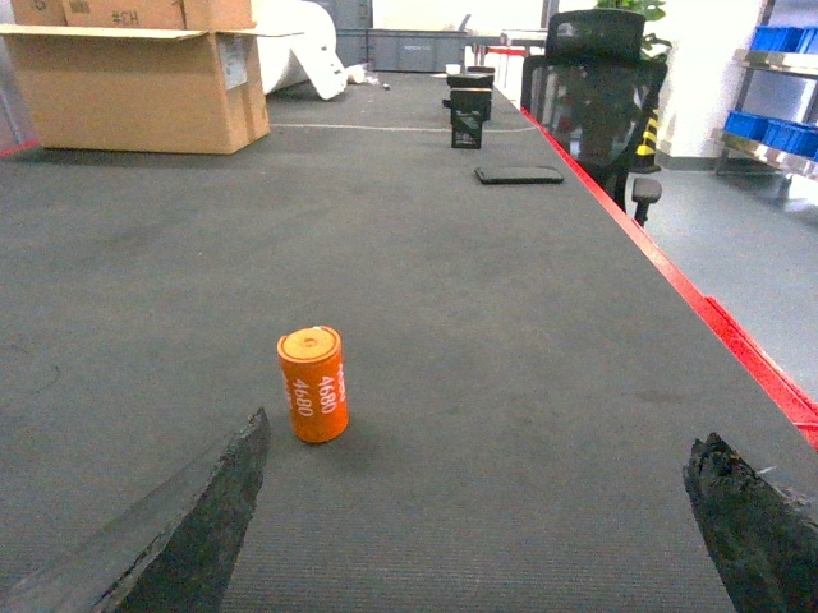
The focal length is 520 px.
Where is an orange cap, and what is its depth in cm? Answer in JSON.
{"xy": [313, 382], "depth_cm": 36.2}
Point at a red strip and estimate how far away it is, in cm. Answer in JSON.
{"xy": [716, 319], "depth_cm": 58.0}
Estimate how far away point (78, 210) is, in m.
0.841
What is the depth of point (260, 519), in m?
0.337
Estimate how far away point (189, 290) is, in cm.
60.7
